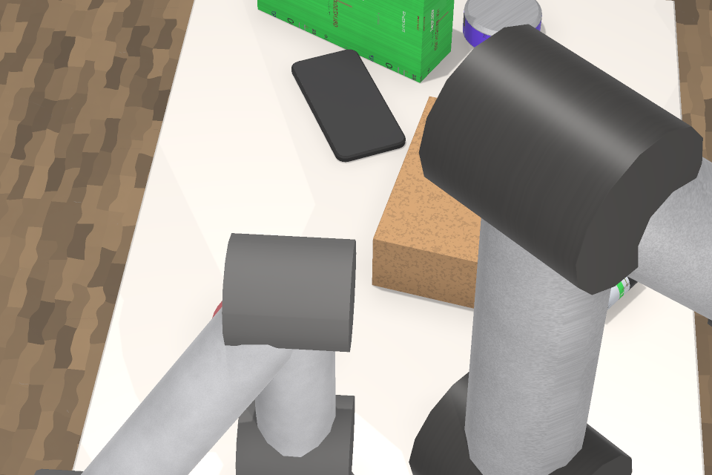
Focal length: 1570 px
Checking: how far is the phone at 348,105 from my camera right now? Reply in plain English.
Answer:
The camera is 1.64 m from the phone at 348,105.
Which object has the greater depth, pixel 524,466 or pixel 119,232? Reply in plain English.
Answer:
pixel 119,232
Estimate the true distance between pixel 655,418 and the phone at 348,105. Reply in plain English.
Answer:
Approximately 0.48 m.
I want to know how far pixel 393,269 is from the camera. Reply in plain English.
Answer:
1.46 m from the camera.
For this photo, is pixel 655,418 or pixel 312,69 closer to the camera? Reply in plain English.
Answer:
Pixel 655,418 is closest.
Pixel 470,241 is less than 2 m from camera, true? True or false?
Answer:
True
